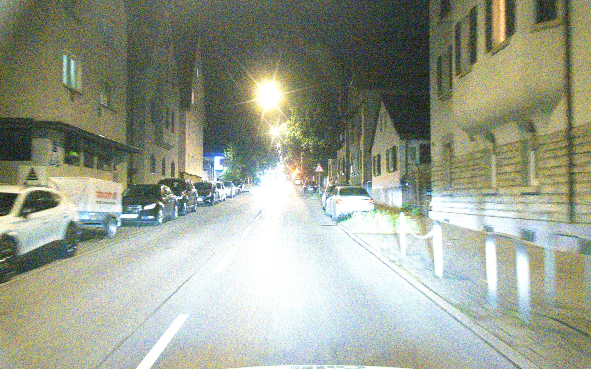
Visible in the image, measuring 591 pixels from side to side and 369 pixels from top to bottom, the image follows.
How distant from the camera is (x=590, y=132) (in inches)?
406

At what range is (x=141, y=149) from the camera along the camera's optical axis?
1193 inches

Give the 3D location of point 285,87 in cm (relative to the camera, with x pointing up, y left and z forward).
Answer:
(764, 127, 4226)

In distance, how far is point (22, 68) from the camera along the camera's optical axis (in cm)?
1813

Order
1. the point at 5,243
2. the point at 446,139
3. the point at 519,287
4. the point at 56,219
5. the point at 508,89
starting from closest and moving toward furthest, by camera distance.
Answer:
the point at 519,287 < the point at 5,243 < the point at 56,219 < the point at 508,89 < the point at 446,139

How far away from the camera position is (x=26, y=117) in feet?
59.2

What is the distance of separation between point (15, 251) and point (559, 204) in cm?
1119

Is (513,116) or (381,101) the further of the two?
(381,101)

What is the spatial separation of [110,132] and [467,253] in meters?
19.2

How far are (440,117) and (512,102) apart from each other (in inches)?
304

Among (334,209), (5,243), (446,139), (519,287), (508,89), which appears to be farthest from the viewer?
(334,209)

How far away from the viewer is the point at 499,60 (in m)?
13.0

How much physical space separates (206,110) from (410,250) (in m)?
43.0

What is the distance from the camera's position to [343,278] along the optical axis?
8.39m

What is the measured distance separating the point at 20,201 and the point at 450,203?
14.7 metres

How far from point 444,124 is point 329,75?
21870 mm

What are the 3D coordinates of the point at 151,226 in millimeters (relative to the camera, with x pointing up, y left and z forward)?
(-1575, 5441, 18230)

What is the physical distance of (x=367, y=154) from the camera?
39009 millimetres

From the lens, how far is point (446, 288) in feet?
24.3

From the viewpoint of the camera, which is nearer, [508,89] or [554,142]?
[554,142]

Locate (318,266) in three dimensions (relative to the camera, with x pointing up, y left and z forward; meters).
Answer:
(-1.54, -0.34, 9.45)

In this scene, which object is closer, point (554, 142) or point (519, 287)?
point (519, 287)

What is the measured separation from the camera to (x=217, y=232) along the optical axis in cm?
1583
